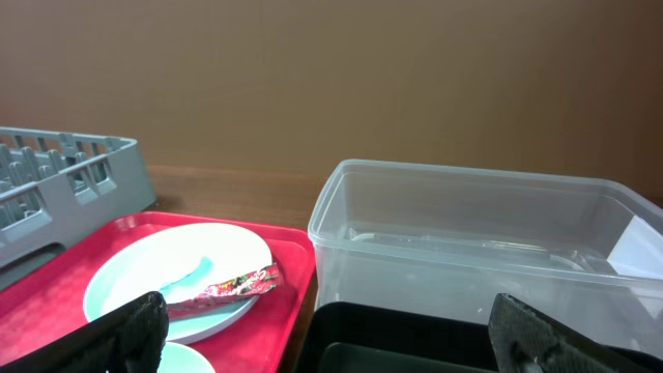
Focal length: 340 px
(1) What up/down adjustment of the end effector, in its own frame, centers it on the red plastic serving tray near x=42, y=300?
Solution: You'd move 0.181 meters down.
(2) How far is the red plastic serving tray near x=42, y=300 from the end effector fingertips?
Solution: I'd put it at 0.397 meters.
